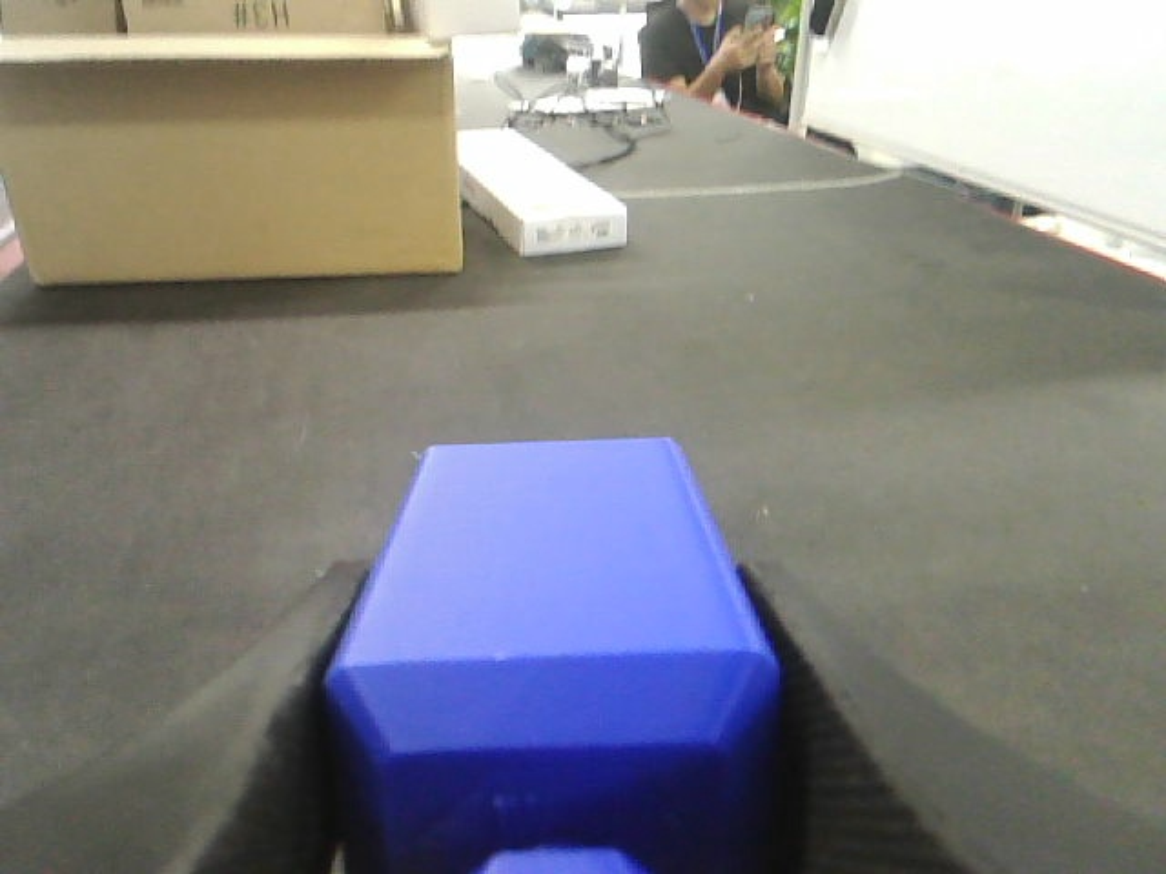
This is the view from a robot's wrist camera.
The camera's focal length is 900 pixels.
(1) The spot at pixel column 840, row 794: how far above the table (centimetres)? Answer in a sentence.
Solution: It's 25.3cm up.
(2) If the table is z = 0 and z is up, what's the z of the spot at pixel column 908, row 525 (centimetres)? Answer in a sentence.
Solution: Its height is 0.0cm.
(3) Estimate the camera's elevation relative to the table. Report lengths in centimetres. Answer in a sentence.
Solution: It's 31.9cm up.
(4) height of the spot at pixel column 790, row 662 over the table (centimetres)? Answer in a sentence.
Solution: It's 25.2cm up.
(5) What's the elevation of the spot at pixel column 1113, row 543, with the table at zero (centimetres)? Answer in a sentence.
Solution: It's 0.0cm up.
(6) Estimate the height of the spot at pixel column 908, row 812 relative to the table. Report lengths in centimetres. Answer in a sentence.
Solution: It's 26.1cm up.
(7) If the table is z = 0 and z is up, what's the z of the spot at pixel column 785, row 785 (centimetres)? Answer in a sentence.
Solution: Its height is 24.3cm.
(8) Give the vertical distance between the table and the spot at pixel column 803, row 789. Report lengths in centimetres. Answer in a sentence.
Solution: It's 24.6cm up.
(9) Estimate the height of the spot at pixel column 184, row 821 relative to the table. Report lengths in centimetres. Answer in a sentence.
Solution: It's 26.2cm up.
